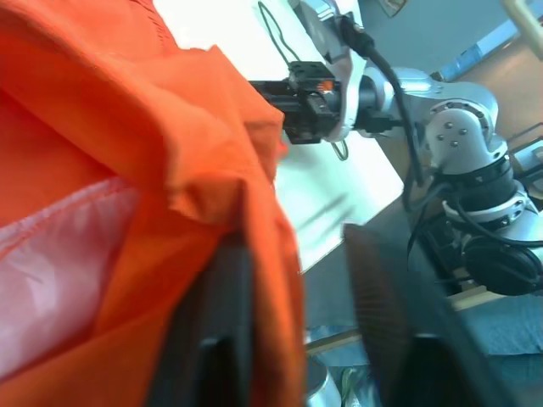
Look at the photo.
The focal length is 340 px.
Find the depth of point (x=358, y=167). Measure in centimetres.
Point (x=358, y=167) sits about 56.4 centimetres away.
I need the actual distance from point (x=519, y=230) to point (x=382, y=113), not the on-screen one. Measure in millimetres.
Roughly 168 millimetres.
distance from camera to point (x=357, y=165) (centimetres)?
Approximately 56.3 centimetres.
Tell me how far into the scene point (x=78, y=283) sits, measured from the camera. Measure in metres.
The camera is 0.108 metres from point (x=78, y=283).
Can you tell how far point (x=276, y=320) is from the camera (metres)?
0.074 metres.
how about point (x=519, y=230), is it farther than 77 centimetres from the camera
no
